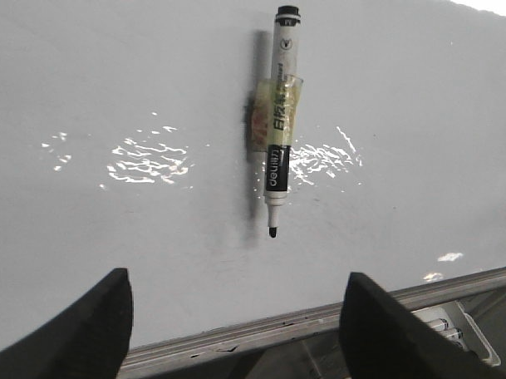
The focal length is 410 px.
> Distance of the marker at <285, 82> from the gripper fingertips? I need it in inches.
5.7 in
